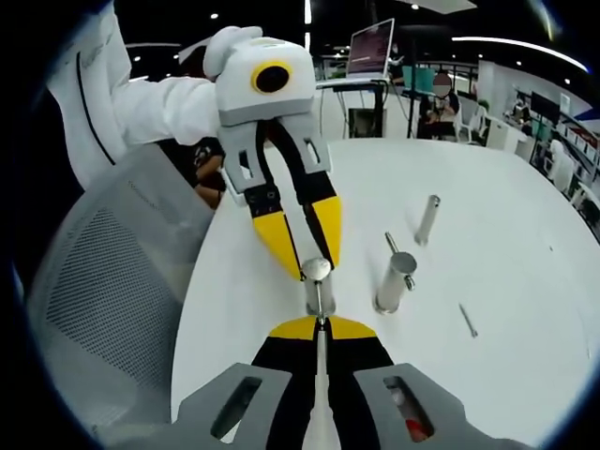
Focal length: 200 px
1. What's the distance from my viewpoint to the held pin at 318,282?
12 cm
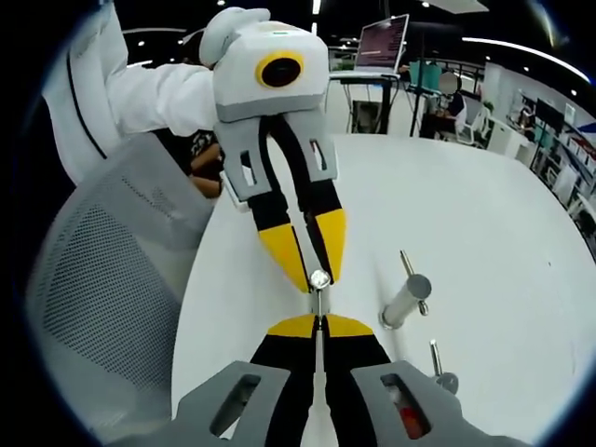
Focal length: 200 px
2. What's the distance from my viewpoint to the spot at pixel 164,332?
15 cm
